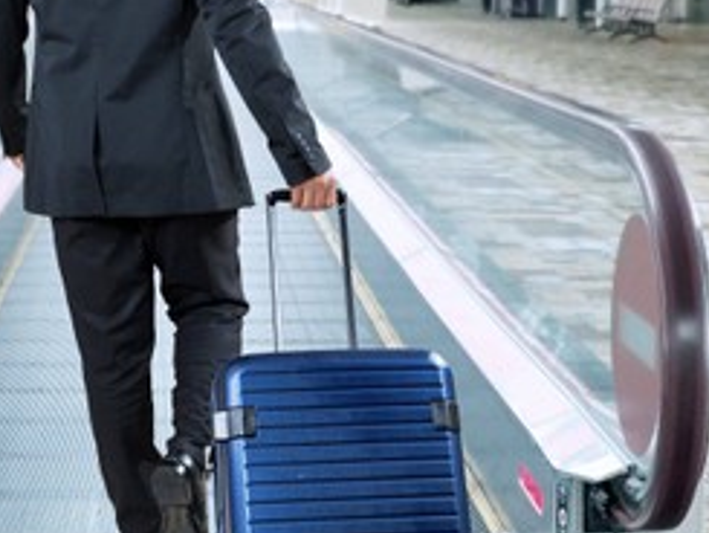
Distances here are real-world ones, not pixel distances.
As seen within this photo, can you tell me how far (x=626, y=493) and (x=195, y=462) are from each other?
3.01 ft

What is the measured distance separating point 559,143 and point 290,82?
5.47ft

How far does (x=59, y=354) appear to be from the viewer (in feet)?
26.4

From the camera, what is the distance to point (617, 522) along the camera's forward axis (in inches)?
171

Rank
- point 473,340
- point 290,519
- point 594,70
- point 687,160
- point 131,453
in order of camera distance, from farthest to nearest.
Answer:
point 594,70 > point 687,160 > point 473,340 > point 131,453 > point 290,519

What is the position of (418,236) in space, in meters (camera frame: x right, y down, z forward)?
(0.24, -0.11, 7.71)

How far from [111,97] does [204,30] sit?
0.22 m

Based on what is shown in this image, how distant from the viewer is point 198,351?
4116mm

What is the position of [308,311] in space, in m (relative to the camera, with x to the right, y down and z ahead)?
(-0.20, 0.20, 9.05)

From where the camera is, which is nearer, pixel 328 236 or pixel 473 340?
pixel 473 340

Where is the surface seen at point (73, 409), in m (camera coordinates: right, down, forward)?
(-0.96, 0.49, 7.06)

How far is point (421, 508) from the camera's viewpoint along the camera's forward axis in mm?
3485

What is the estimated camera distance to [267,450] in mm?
3476

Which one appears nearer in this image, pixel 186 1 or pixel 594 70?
pixel 186 1

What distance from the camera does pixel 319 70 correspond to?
11899mm

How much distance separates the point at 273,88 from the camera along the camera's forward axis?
12.1 feet

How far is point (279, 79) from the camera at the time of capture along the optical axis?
3710 mm

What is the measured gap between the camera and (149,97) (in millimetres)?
3872

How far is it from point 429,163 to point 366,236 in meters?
0.69

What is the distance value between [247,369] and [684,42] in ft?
108

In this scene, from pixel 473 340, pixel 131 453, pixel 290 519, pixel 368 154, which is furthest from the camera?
pixel 368 154

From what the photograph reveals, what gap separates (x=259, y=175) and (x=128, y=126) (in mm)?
8697

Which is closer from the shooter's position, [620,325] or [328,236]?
[620,325]
